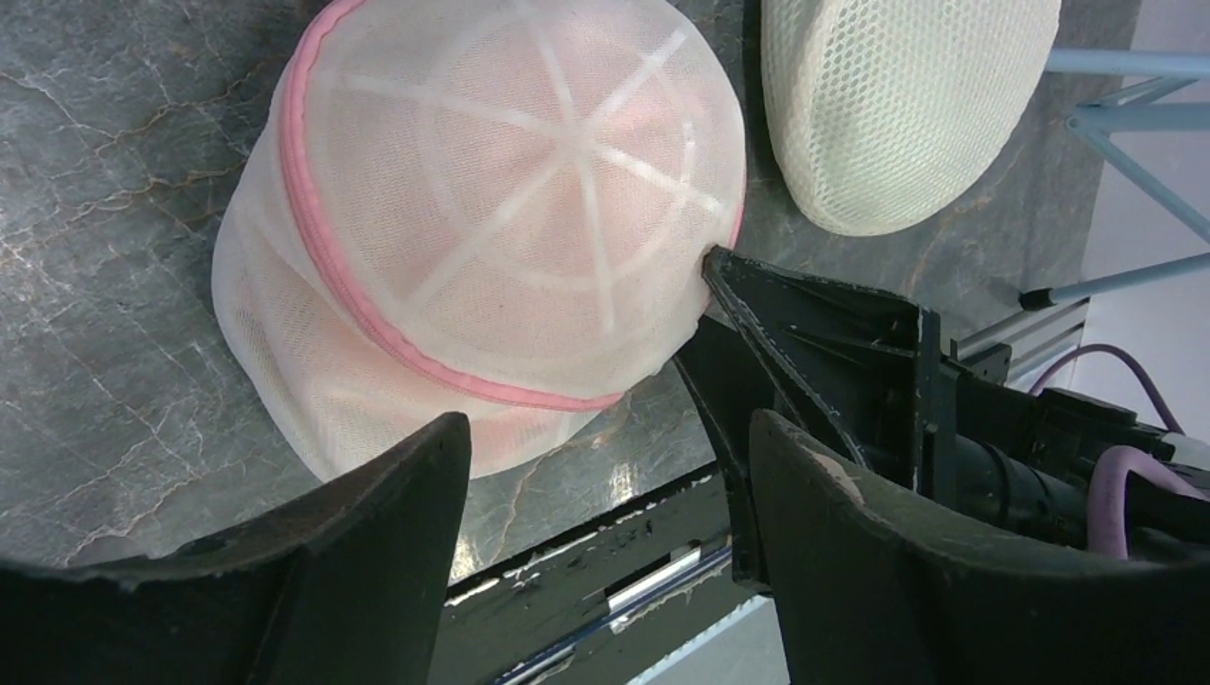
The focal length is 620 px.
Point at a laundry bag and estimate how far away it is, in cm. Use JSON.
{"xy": [490, 199], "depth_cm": 17.4}
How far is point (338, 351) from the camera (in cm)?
18.2
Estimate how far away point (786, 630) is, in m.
0.12
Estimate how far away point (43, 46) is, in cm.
15.8
